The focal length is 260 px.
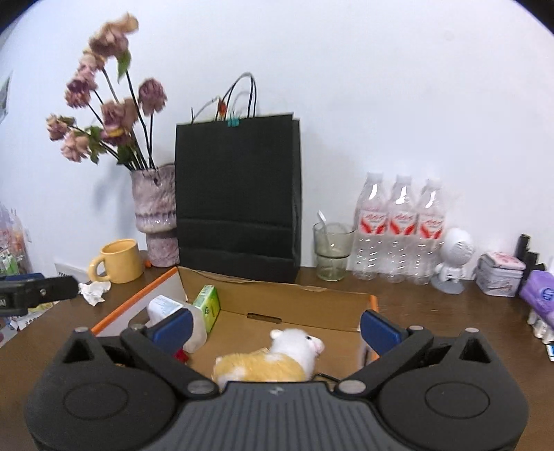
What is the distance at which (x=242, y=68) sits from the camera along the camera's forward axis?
0.477 metres

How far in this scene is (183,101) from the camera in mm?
537

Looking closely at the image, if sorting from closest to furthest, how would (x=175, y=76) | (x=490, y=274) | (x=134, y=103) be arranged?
(x=134, y=103)
(x=490, y=274)
(x=175, y=76)

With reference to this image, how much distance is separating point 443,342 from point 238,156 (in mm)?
444

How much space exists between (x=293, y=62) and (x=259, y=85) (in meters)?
0.091

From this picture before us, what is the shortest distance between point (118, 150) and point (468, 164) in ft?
2.588

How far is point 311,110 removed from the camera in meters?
0.483

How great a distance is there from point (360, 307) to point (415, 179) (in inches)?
12.39

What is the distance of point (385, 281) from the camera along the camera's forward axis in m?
0.527

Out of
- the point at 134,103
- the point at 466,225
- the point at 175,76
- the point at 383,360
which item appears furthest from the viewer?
the point at 175,76

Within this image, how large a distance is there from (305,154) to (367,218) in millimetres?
189

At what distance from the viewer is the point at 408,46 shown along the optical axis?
1.204 feet

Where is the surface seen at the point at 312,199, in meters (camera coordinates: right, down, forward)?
(0.075, -0.111, 0.556)

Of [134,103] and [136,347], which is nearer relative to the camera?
[136,347]

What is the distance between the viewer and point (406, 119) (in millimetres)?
437

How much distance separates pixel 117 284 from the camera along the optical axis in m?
0.508

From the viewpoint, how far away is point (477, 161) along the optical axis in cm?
41.7

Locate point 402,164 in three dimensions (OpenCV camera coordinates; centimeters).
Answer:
(26.1, -17.8, 47.6)

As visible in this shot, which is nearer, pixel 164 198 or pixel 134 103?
pixel 134 103

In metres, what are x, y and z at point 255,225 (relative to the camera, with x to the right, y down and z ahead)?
(-0.042, -0.045, 0.480)

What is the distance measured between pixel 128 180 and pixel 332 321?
0.685 meters

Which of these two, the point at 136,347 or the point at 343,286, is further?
the point at 343,286

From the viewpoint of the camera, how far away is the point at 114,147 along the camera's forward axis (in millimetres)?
496
